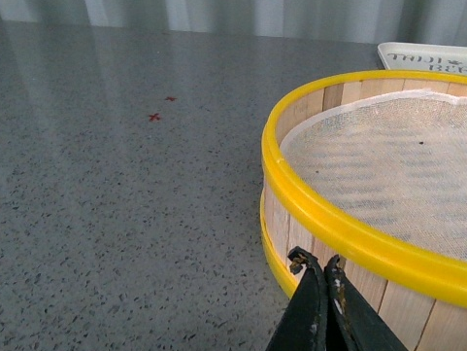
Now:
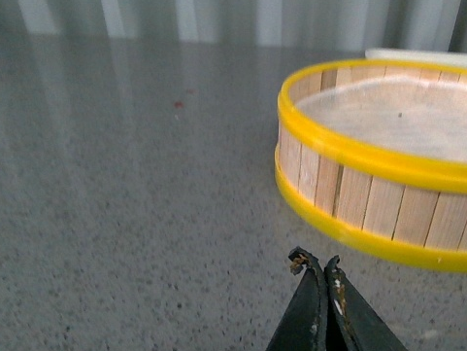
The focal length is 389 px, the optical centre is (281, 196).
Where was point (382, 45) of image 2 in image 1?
[397, 37]
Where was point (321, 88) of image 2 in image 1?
[323, 108]
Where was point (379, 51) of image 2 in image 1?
[394, 45]
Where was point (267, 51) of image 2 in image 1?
[267, 40]
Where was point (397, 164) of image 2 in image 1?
[427, 272]
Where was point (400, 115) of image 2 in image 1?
[421, 143]
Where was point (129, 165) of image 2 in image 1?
[78, 211]
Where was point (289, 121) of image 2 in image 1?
[275, 178]
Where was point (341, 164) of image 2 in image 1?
[343, 255]
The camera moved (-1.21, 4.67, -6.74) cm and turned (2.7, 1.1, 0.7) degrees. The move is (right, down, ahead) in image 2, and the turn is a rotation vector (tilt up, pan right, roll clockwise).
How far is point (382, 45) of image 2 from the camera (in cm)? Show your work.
Match in image 1: (397, 37)
Lens distortion: small
Corrected for the turn = (397, 37) rotated by (-2.7, -1.1, -0.7) degrees = (385, 57)
Disparity in y = 57 - 45 = 12 px
Pixels from centre = 57 - 196 = -139 px
Depth = (focal length * move down - pixels from centre * move ahead) / disparity = (389 * 4.67 - (-139) * (-6.74)) / 12 = (1816.63 - 936.86) / 12 = 879.77 / 12 = 73.3 cm
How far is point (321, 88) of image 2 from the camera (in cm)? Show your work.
Match in image 1: (323, 108)
Lens distortion: small
Corrected for the turn = (323, 108) rotated by (-2.7, -1.1, -0.7) degrees = (314, 127)
Disparity in y = 127 - 88 = 39 px
Pixels from centre = 127 - 196 = -69 px
Depth = (focal length * move down - pixels from centre * move ahead) / disparity = (389 * 4.67 - (-69) * (-6.74)) / 39 = (1816.63 - 465.06) / 39 = 1351.57 / 39 = 34.7 cm
